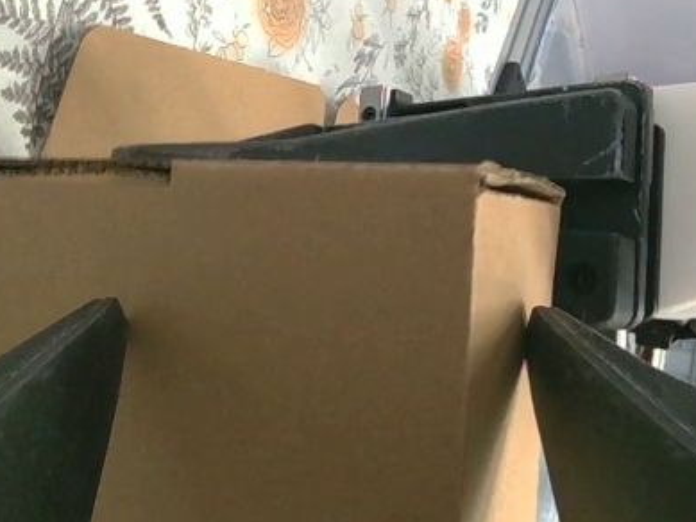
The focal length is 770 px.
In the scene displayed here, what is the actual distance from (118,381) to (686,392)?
9.6 centimetres

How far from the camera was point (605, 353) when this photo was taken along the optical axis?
115 mm

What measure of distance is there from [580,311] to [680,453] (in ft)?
0.319

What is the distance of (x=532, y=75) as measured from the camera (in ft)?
2.327

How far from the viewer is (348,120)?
1.396 feet

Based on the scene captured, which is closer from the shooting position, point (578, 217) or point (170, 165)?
point (170, 165)

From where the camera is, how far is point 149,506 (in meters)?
0.145

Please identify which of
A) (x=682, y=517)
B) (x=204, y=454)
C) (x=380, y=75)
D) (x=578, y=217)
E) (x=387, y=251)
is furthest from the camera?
(x=380, y=75)

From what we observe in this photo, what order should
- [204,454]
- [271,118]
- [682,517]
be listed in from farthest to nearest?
[271,118] > [204,454] > [682,517]

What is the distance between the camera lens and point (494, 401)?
0.129m

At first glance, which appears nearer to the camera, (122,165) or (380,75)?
(122,165)

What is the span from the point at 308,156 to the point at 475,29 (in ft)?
1.486

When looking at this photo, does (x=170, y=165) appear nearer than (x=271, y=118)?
Yes

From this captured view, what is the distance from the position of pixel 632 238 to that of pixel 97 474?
0.128 meters

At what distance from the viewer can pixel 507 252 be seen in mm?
129

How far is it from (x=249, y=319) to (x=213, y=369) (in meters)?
0.012

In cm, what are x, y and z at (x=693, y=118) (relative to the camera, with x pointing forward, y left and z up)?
(19.0, -8.6, 3.6)

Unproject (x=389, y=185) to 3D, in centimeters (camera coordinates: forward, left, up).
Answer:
(11.7, -0.6, 1.2)

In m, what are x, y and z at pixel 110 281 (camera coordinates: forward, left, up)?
(0.150, 0.046, -0.004)

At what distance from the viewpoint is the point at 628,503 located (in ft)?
0.322

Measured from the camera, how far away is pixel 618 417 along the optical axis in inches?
3.97

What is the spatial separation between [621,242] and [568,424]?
0.068 m

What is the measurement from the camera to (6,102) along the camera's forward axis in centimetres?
24.6
